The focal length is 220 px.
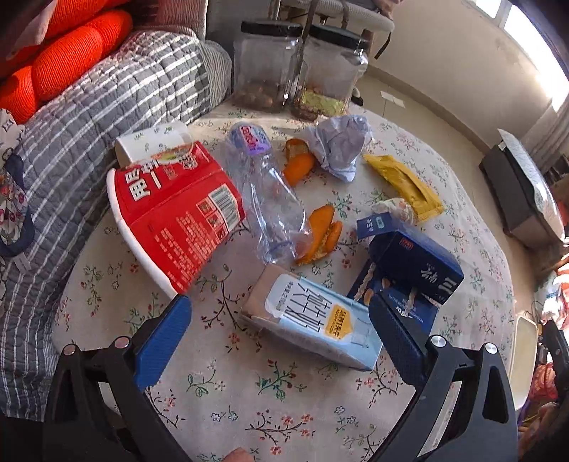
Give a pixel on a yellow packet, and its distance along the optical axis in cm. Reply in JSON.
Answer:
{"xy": [405, 184], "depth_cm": 24.5}

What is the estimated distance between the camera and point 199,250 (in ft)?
0.465

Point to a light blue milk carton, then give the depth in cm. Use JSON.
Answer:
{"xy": [313, 321], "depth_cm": 15.3}

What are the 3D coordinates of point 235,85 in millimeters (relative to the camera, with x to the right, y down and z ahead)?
(-73, -243, 289)

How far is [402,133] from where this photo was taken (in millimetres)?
356

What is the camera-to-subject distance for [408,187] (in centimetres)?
24.2

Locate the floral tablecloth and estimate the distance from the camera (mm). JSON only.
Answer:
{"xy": [249, 401], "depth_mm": 144}

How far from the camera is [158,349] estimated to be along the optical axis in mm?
70

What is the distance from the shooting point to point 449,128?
1.097 m

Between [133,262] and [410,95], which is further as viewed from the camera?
[410,95]

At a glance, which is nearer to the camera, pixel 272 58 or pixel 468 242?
pixel 272 58

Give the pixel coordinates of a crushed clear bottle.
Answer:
(266,199)

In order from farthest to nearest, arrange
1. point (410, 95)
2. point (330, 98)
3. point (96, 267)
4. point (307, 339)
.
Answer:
point (410, 95), point (330, 98), point (96, 267), point (307, 339)

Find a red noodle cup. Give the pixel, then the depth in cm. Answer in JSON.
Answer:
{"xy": [170, 213], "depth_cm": 13.1}

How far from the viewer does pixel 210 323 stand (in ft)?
0.558

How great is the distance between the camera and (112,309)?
0.155 meters

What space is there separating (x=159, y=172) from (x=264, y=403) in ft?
0.664

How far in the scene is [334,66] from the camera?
235 millimetres

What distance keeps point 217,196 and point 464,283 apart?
1.075ft

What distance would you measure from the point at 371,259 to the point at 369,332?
0.084 meters

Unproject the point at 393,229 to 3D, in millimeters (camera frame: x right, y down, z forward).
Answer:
(102, -5, 178)

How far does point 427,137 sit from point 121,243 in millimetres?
1323
